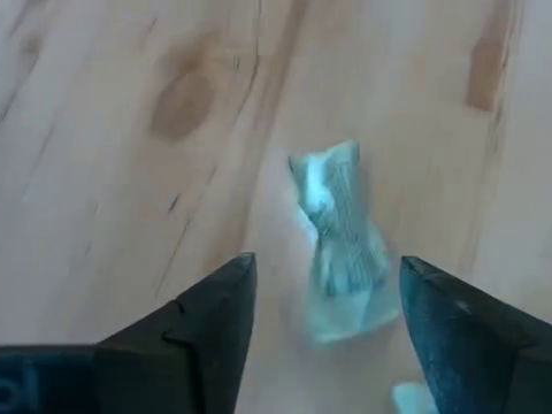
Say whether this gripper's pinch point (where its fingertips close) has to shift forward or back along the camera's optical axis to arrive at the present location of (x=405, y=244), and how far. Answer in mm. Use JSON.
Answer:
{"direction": "forward", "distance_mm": 22}

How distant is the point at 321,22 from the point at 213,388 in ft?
0.425

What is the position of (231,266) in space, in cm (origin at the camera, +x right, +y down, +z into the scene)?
(-1.1, 1.5, 9.8)

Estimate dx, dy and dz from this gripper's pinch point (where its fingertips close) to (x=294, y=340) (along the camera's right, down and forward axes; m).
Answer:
(-0.011, 0.023, 0.011)

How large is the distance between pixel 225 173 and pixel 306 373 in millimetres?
70

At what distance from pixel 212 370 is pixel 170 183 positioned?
0.068m

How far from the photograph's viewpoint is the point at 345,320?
4.74 inches

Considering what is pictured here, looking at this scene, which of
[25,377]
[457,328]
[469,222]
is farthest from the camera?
[469,222]

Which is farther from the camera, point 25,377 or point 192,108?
point 192,108

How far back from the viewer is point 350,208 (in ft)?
0.405

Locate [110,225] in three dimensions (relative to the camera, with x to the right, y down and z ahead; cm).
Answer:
(-5.1, 0.6, 11.8)

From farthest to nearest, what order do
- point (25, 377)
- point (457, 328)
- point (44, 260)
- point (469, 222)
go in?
1. point (469, 222)
2. point (44, 260)
3. point (457, 328)
4. point (25, 377)

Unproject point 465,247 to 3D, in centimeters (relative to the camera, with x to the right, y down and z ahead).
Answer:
(7.0, 1.5, 13.4)

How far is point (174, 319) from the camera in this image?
69mm

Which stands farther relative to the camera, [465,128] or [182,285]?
[465,128]

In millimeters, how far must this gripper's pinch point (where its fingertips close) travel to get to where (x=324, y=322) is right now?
21

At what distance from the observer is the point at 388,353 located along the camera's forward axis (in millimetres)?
123

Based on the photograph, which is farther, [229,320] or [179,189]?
[179,189]

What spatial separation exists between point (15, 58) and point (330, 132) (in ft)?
0.343

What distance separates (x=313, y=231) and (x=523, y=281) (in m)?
0.084

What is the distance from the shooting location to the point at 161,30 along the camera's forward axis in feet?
0.431

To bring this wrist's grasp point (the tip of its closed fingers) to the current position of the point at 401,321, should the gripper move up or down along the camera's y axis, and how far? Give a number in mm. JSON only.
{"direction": "down", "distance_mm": 19}

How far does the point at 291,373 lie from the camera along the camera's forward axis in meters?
0.118

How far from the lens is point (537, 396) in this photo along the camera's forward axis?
5.1cm

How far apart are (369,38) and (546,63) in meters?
0.083

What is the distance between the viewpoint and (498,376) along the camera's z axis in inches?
2.37

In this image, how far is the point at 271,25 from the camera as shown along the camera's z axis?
0.453ft
